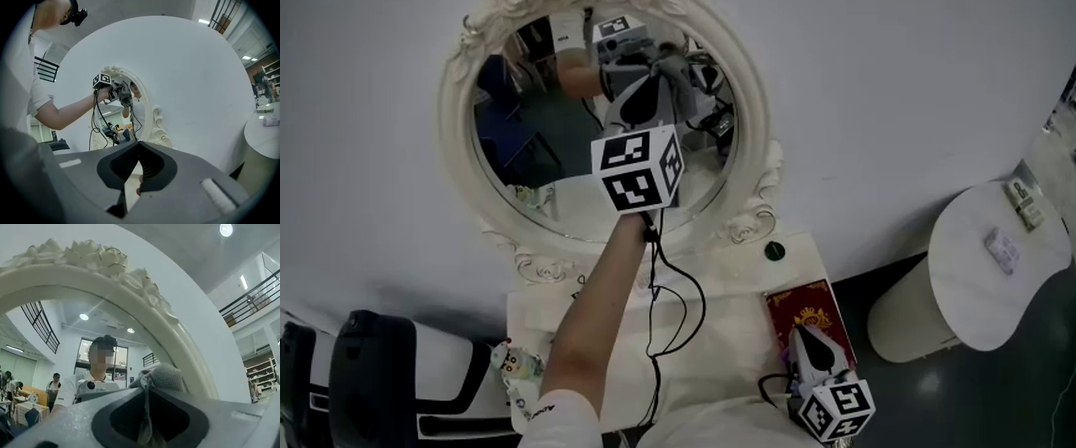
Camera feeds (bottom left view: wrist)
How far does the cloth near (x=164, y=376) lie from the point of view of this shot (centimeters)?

About 10.8 centimeters.

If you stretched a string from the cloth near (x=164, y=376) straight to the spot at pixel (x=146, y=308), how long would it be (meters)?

About 0.097 meters.

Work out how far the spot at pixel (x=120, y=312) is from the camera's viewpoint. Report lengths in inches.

About 5.9 inches.

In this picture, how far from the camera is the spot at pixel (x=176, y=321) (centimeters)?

About 14.1 centimeters.

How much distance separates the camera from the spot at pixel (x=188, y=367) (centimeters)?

About 13.1 centimeters.

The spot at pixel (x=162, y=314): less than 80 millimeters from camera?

No.

